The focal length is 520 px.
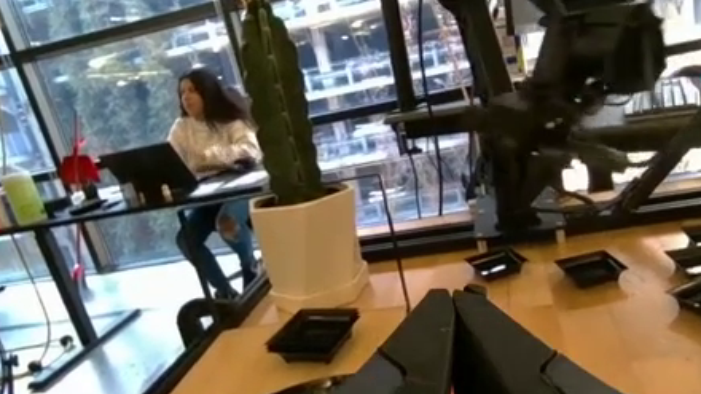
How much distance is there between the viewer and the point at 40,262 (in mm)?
3076

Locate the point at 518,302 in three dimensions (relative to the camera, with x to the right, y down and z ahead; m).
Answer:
(0.186, 0.116, 0.550)

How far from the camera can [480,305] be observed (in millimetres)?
91

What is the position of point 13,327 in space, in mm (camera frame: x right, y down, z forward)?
(-1850, 726, 3008)

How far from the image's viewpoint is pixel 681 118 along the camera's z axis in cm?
92.1

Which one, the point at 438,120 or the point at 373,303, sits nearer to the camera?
the point at 373,303

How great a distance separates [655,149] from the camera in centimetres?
95.9

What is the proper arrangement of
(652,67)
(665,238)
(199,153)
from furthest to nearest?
(199,153)
(665,238)
(652,67)

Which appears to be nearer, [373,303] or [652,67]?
[652,67]

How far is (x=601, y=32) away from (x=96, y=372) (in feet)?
8.432

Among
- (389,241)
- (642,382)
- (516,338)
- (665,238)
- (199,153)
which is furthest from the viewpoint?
(199,153)

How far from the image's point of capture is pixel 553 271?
0.599 metres

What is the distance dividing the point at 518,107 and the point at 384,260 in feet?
1.028

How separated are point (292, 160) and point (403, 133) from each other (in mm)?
700

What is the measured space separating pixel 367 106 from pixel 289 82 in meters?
2.709

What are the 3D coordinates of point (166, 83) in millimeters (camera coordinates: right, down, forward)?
(-1158, -716, 3445)

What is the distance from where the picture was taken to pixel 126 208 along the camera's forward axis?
2.091 meters

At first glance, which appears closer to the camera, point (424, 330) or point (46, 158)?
point (424, 330)

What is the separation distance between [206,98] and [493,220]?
2064 mm

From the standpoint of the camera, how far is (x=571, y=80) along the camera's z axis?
1.635 ft

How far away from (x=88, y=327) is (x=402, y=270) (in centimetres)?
254.6

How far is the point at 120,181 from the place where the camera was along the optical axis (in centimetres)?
220.4

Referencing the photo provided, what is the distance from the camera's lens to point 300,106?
63.3 cm
